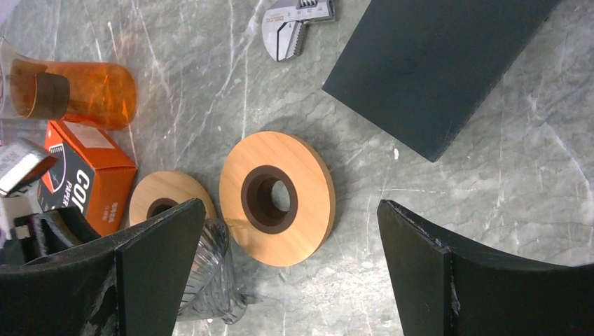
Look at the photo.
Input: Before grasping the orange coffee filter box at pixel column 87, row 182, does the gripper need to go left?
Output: Yes.
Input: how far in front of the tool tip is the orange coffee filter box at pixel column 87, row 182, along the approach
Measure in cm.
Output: 14.3 centimetres.
